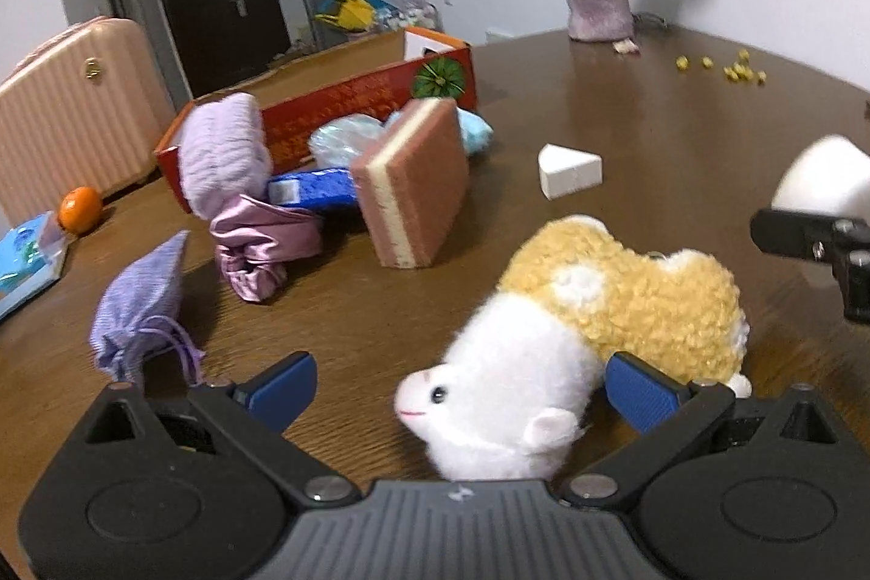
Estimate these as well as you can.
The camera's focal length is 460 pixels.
width of the small white wedge sponge at (569, 171), in cm?
=> 3.2
How far is the purple fuzzy roll at (222, 153) from me, looking through this camera, in cm?
=> 26.0
Which is further into the scene, the plush toy at (586, 323) or the brown scouring sponge at (413, 189)?
=> brown scouring sponge
Tell which is farther away: the small white wedge sponge at (569, 171) or the lilac drawstring pouch at (143, 305).
=> small white wedge sponge
